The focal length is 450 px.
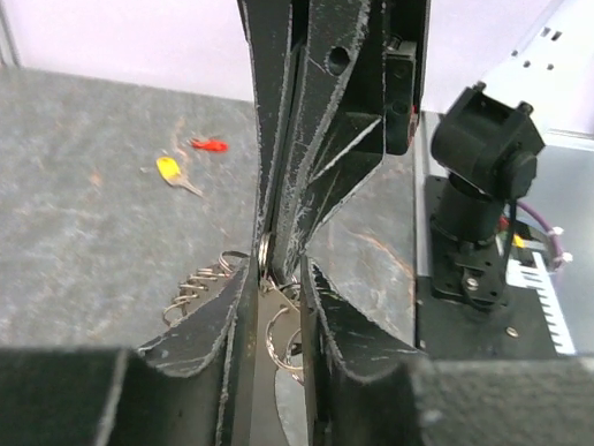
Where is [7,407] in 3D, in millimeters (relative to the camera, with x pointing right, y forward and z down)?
(-20, 31, 13)

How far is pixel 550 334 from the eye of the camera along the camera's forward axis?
0.39 m

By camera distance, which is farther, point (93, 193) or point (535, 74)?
point (93, 193)

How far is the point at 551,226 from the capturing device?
0.50 metres

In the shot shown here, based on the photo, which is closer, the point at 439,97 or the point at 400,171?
the point at 400,171

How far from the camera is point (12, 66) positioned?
754 millimetres

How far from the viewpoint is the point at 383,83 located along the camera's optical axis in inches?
6.95

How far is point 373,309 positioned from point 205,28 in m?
0.52

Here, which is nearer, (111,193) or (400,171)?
(111,193)

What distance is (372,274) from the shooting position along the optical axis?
0.43 m

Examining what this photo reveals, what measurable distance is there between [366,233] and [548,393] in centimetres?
45.4

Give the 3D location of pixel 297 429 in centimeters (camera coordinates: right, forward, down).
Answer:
(0.0, 31.2, 14.1)

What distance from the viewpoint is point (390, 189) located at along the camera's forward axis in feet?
1.81

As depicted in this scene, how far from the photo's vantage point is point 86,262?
1.361ft

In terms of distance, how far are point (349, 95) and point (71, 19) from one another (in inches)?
28.87

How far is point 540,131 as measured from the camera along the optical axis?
0.39 m

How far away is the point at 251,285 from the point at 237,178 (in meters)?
0.42
